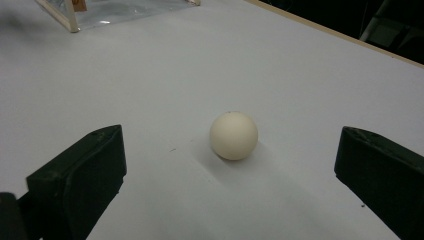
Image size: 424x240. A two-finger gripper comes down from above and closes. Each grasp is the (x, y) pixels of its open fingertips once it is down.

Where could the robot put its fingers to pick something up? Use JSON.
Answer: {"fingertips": [[199, 138], [262, 151]]}

